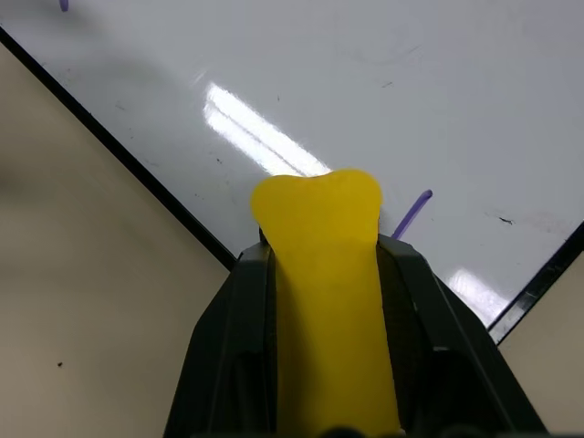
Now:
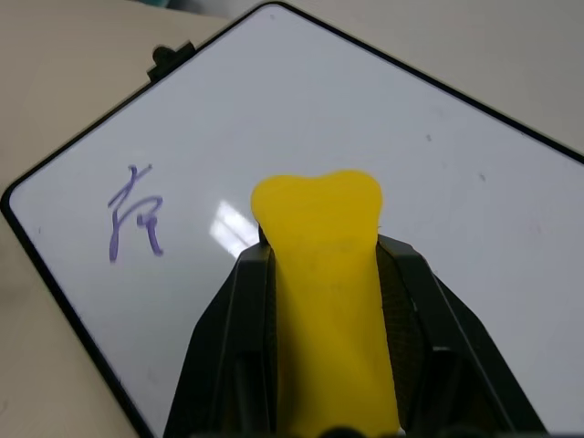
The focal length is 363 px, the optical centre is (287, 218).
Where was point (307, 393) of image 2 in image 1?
moved
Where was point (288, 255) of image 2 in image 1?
moved
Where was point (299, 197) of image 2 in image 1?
moved
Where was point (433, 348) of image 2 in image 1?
on the gripper
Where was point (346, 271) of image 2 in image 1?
moved
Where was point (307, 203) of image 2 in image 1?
moved
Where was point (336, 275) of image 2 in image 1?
moved
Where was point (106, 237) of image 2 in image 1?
out of view
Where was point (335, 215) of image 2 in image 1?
moved
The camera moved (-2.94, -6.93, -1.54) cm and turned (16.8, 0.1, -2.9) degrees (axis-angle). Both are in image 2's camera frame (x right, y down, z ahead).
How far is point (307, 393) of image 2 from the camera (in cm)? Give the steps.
Same point in image 1: it moved, so can't triangulate
Estimated depth ≈ 8.0 cm
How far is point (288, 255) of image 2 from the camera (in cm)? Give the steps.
Same point in image 1: it moved, so can't triangulate
Estimated depth ≈ 9.3 cm
